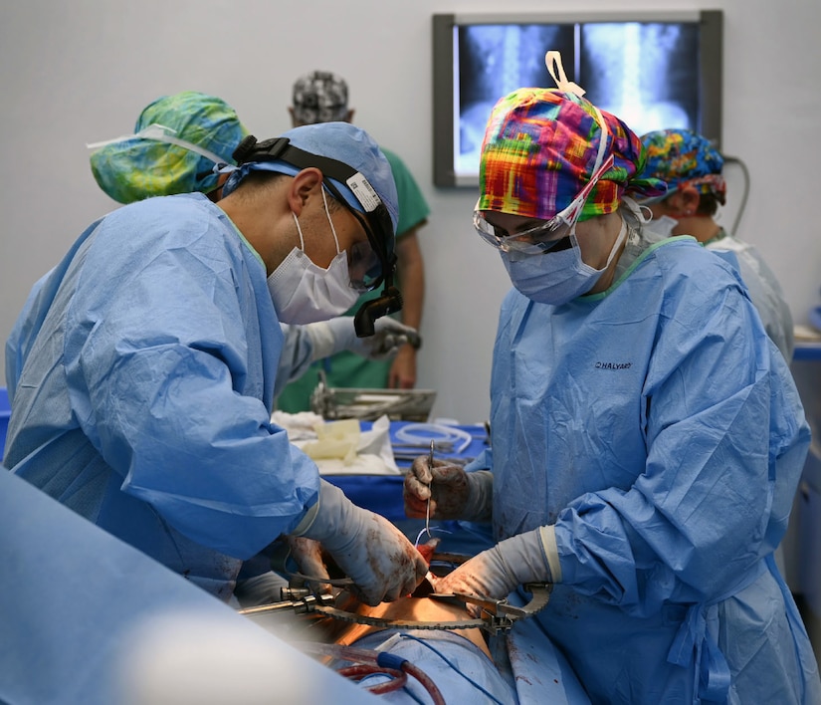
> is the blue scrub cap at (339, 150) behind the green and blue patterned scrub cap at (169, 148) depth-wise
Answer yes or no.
no
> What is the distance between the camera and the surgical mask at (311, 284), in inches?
75 inches
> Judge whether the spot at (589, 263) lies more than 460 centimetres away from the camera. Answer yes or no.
no
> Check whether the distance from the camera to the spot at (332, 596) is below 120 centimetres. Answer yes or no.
no
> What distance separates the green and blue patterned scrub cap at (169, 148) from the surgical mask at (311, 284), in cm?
72 centimetres
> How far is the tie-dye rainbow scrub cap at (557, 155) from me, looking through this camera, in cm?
191 centimetres
